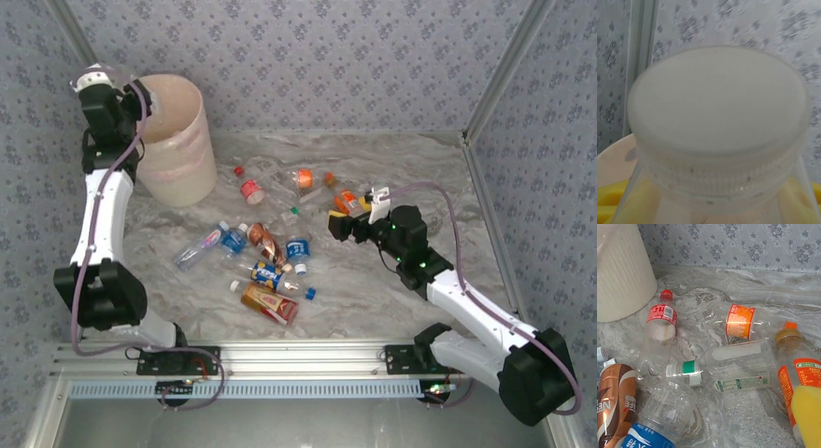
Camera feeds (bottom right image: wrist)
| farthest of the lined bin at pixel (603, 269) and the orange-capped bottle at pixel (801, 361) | lined bin |
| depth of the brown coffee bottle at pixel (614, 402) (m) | 0.304 |
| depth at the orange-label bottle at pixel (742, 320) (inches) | 14.2 |
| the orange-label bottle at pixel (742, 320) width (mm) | 42 |
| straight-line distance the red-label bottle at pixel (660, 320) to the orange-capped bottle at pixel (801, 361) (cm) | 25.0 |
